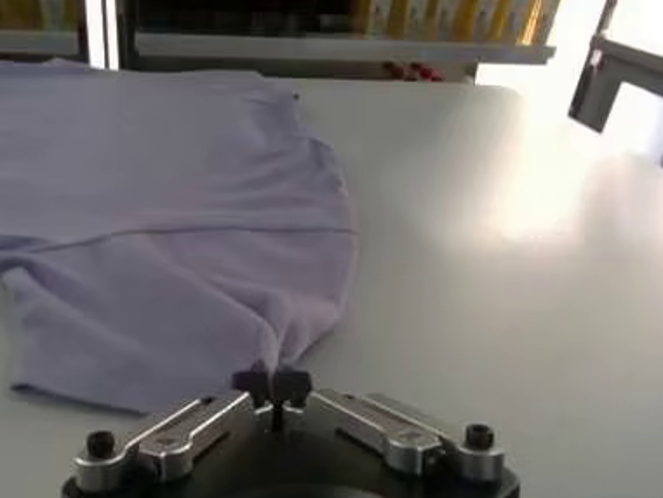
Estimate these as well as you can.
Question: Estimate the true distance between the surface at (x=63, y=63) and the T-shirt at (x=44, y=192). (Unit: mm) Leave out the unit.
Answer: 294

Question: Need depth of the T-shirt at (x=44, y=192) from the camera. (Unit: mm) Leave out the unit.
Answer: 343

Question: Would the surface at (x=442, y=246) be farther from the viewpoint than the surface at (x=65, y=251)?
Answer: yes

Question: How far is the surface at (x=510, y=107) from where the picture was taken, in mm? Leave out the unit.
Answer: 643

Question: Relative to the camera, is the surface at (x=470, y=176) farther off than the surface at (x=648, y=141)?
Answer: no

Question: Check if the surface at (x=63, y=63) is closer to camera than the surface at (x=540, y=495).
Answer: no

